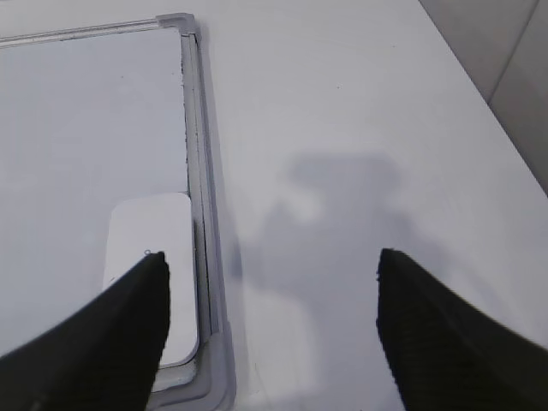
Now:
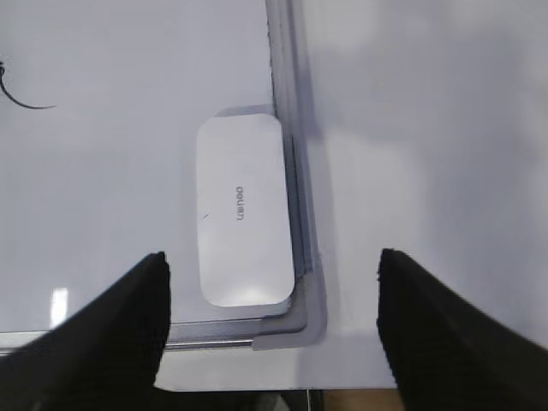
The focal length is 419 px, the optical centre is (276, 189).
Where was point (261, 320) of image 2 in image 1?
[164, 392]
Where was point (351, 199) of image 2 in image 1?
[258, 270]
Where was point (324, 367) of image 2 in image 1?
out of view
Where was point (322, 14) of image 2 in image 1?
[231, 130]
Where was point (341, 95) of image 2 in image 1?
[248, 186]
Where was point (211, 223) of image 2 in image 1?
hidden
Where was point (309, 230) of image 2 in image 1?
[217, 296]
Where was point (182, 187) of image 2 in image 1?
[94, 268]
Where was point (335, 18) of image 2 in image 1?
[242, 132]
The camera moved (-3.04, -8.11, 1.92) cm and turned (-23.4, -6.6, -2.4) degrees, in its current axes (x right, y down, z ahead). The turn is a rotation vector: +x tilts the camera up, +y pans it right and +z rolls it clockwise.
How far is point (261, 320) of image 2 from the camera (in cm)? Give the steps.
Same point in image 1: (164, 392)
Lens distortion: small
Without the rotation = (164, 392) rotated by (23.4, 6.6, 2.4) degrees = (219, 201)
Parallax in y = 201 - 320 = -119 px
Pixels from centre = 201 - 189 = 12 px
Depth = (focal length * move down - pixels from centre * move ahead) / parallax = (419 * (-8.11) - 12 * 1.92) / (-119) = (-3398.09 - 23.04) / (-119) = -3421.13 / (-119) = 28.7 cm
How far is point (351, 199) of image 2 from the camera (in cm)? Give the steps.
Same point in image 1: (258, 270)
Lens distortion: small
Without the rotation = (258, 270) rotated by (23.4, 6.6, 2.4) degrees = (307, 96)
Parallax in y = 96 - 199 = -103 px
Pixels from centre = 96 - 189 = -93 px
Depth = (focal length * move down - pixels from centre * move ahead) / parallax = (419 * (-8.11) - (-93) * 1.92) / (-103) = (-3398.09 - (-178.56)) / (-103) = -3219.53 / (-103) = 31.3 cm
